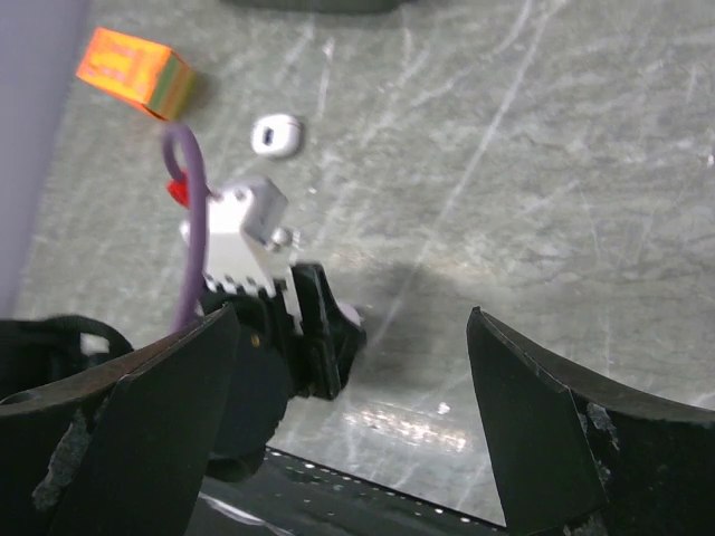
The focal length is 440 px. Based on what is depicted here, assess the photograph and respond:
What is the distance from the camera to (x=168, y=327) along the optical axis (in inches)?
20.02

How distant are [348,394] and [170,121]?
16.78 inches

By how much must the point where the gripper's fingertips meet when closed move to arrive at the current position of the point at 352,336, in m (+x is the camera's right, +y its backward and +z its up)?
(-0.006, -0.212, -0.040)

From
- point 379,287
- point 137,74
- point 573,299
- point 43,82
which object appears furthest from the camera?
point 43,82

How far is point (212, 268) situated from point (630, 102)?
1.085 ft

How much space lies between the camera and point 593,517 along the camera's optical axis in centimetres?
7.0

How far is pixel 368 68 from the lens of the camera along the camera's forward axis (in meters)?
0.448

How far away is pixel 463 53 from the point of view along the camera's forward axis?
403 millimetres

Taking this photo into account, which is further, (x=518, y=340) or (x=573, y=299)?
(x=573, y=299)

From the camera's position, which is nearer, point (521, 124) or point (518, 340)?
point (518, 340)

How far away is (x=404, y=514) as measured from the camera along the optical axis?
35.0 centimetres

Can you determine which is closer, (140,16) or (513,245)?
(513,245)

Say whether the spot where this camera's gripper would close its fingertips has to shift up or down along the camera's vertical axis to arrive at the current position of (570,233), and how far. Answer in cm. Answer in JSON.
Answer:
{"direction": "up", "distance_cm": 4.3}

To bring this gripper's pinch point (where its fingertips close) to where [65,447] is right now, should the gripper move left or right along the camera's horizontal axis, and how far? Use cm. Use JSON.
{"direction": "left", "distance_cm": 4.1}

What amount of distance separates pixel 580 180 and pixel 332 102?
258 mm

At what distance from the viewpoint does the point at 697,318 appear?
0.952 ft

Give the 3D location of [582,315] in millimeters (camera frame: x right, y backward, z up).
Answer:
(159, -321, -37)

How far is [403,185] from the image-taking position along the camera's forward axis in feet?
1.331

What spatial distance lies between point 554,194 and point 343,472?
0.292 metres

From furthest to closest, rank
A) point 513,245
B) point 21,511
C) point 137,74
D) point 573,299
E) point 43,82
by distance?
point 43,82 → point 137,74 → point 513,245 → point 573,299 → point 21,511

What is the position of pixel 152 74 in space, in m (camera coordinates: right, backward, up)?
(-0.241, -0.492, 0.216)

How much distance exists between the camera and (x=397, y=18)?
0.443 meters

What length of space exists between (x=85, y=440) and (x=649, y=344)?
0.333 m

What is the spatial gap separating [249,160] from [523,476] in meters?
0.466

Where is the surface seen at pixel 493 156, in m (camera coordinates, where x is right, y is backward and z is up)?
(0.108, -0.373, 0.092)

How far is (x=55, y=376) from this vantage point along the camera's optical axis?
20.4cm

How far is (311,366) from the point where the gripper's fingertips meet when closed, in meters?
0.171
